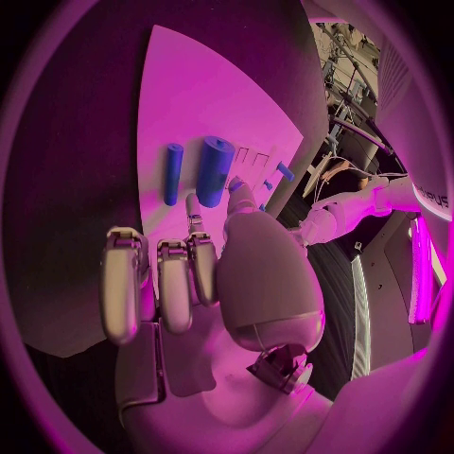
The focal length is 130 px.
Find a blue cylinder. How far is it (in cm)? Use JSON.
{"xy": [218, 153], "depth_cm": 10.8}
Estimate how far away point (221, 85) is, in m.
0.093
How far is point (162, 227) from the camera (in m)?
0.157
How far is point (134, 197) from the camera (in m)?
0.109
